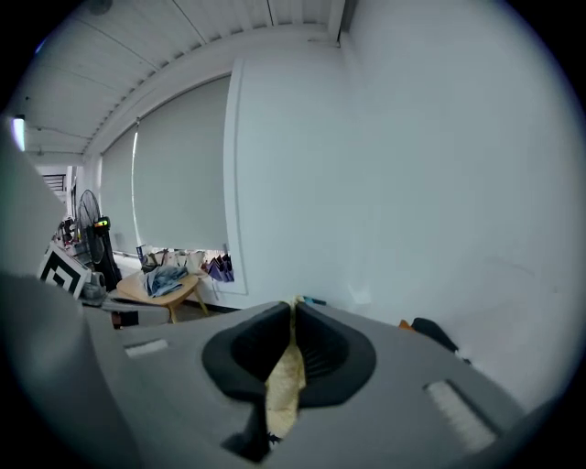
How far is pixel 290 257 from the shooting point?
1050mm

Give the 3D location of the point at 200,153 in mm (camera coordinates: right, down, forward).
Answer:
(-842, -727, 1001)

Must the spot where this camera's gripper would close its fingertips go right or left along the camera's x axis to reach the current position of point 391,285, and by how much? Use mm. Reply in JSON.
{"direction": "right", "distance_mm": 552}

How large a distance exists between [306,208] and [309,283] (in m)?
0.598

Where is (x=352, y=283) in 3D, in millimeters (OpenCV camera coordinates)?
(460, 396, 1028)

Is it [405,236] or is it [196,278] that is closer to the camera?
[405,236]

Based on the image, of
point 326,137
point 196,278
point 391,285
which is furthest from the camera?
point 196,278

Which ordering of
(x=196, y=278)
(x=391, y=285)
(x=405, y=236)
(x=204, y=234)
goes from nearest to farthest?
(x=405, y=236) < (x=391, y=285) < (x=196, y=278) < (x=204, y=234)

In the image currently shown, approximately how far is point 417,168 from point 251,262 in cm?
122.5

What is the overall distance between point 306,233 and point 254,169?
0.599m

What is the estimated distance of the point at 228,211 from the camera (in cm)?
100.0

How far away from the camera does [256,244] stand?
104.6 centimetres

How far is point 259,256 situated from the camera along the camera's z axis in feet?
3.496

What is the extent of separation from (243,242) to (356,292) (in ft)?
3.159

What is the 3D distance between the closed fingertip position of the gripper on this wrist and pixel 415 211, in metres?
0.739

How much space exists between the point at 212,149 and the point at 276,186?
0.700 metres

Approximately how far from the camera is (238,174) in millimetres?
940

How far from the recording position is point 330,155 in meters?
0.878

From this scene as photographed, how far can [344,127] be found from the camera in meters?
0.828

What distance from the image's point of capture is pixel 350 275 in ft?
3.457

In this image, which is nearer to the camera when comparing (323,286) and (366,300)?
(366,300)

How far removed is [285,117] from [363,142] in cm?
59.5

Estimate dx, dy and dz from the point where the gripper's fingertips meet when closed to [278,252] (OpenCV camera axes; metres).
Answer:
(-0.114, 0.087, 0.941)

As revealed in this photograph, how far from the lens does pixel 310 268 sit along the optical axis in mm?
1058

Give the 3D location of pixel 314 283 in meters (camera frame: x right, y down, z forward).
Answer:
(0.162, 0.402, 1.084)

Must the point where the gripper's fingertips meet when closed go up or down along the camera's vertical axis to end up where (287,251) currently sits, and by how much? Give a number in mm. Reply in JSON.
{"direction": "down", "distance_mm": 79}

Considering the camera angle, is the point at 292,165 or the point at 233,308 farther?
the point at 233,308
